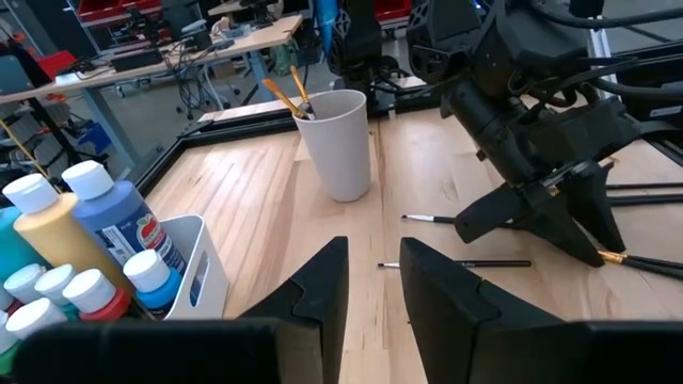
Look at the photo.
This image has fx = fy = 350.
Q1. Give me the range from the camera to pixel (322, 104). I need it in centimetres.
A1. Looks like 41.6 cm.

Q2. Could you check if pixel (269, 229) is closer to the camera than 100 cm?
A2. Yep.

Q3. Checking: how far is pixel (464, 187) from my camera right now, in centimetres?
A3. 42.2 cm.

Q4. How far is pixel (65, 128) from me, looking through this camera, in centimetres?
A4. I'd estimate 256.9 cm.

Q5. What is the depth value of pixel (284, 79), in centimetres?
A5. Estimated at 360.8 cm.

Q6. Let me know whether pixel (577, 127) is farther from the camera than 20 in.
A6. Nope.

